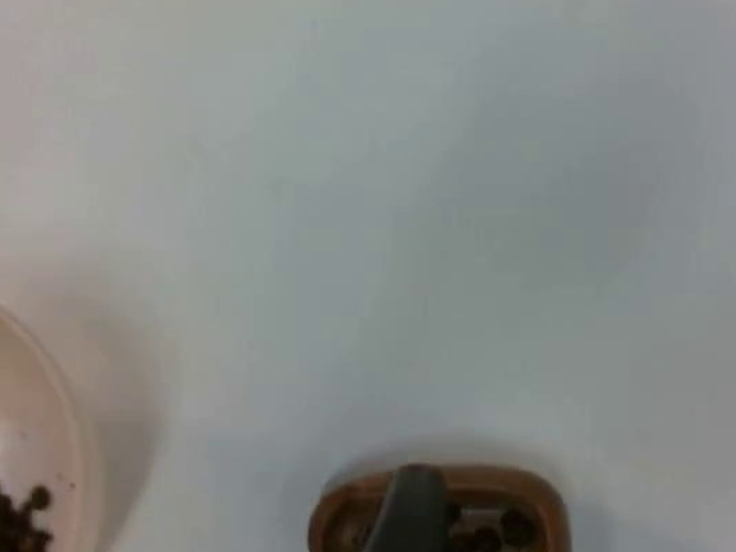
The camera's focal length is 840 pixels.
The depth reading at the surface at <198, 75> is 0.403 m.
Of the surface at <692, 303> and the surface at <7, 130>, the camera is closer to the surface at <692, 303>.
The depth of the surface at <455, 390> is 0.347 m.
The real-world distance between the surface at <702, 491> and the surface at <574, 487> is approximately 0.048 m.
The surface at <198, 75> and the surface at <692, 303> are 0.244 m apart.
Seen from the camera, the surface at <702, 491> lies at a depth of 0.325 m.
